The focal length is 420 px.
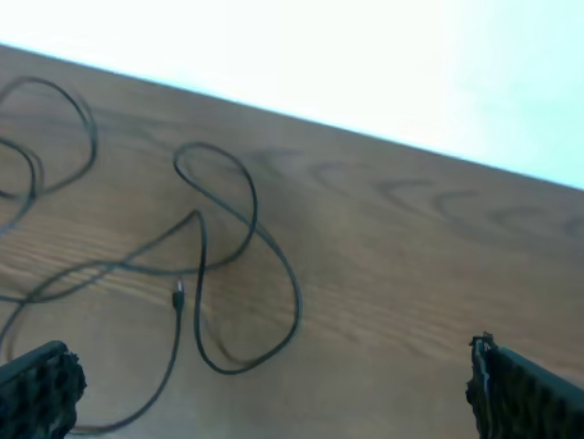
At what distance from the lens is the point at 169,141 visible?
0.616 m

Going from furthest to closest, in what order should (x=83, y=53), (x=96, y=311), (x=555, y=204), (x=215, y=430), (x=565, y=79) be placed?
(x=555, y=204), (x=83, y=53), (x=565, y=79), (x=96, y=311), (x=215, y=430)

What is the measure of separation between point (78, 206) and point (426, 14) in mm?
507

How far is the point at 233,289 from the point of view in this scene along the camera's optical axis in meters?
0.528

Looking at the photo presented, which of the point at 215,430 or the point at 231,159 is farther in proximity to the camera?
the point at 231,159

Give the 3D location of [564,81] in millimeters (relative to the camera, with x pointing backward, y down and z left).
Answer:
(-574, -188, -371)

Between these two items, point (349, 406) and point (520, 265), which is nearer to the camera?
point (349, 406)

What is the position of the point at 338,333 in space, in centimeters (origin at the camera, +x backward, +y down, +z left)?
(-52.9, 14.5, -5.8)

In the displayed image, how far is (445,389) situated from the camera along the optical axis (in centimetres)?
52.5

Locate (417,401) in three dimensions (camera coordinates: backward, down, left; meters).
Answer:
(-0.510, 0.223, -0.153)

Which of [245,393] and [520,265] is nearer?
[245,393]

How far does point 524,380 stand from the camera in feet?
0.266

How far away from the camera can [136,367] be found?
1.512 feet

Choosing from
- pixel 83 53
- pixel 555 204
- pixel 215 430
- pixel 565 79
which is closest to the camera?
pixel 215 430

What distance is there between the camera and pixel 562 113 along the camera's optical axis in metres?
0.619

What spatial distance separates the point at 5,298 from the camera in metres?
0.465

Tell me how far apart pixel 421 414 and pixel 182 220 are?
1.275 ft

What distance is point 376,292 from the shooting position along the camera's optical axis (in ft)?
1.866

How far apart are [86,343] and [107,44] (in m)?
0.430

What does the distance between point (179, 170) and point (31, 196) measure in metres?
0.194

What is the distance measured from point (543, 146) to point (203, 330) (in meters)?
0.598

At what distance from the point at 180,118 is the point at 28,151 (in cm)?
21.7

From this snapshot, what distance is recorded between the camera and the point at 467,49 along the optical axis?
550 mm
